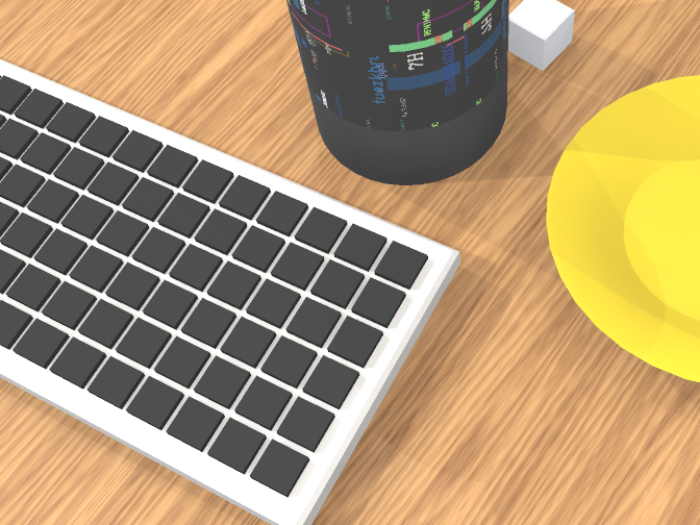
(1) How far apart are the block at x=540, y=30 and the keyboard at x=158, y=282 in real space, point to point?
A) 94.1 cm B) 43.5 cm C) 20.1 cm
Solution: C)
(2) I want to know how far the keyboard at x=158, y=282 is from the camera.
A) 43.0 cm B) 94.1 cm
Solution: A)
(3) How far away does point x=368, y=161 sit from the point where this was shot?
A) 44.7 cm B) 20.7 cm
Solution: A)
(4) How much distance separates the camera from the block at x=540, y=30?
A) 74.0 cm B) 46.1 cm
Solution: B)
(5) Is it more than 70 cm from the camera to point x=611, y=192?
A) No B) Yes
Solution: A)
